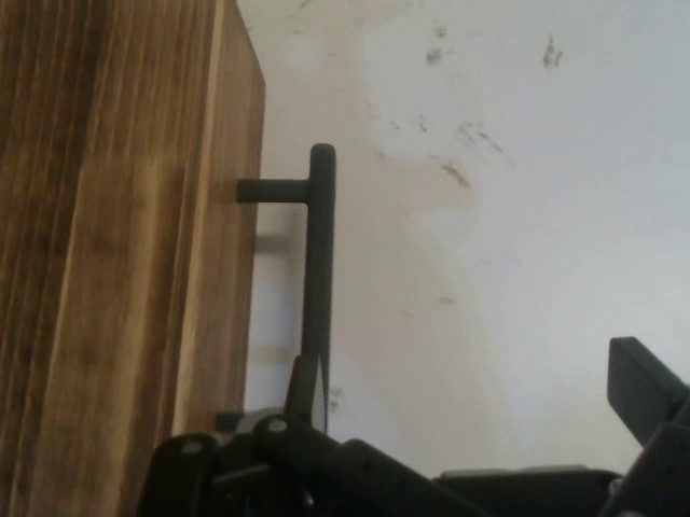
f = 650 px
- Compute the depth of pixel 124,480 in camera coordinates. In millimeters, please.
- 259 mm
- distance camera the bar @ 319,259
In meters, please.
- 0.344 m
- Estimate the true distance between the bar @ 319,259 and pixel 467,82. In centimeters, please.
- 19.2 cm
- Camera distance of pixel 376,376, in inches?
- 15.6 in
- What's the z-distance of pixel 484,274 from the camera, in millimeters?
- 412 mm
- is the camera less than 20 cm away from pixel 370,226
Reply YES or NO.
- NO
